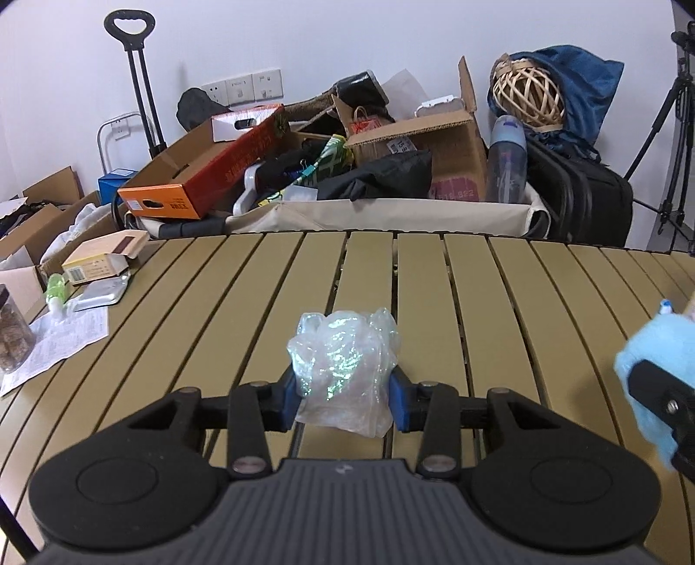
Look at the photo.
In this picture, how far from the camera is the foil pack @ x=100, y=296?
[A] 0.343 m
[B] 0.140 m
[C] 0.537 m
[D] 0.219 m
A

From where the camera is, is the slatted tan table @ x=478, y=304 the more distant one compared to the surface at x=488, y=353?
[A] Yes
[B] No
A

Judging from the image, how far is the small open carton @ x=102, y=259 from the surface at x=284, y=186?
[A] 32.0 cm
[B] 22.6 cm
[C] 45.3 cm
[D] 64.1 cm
A

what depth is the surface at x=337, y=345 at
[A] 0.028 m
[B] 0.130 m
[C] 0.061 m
B

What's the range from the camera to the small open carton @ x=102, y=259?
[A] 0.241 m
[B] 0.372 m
B

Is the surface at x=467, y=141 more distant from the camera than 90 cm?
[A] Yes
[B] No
B

